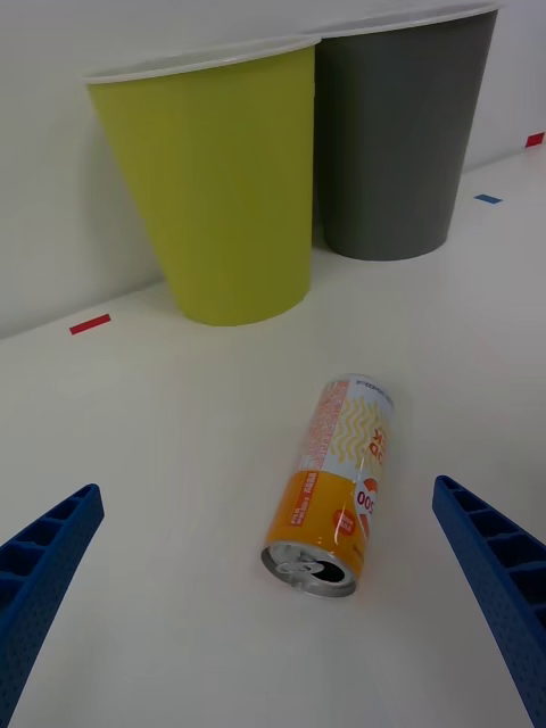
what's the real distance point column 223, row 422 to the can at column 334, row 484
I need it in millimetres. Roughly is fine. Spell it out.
one hundred thirty-nine millimetres
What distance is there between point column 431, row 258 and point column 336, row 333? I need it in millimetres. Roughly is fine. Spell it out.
one hundred eighty-eight millimetres
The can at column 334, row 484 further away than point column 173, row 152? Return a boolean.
false
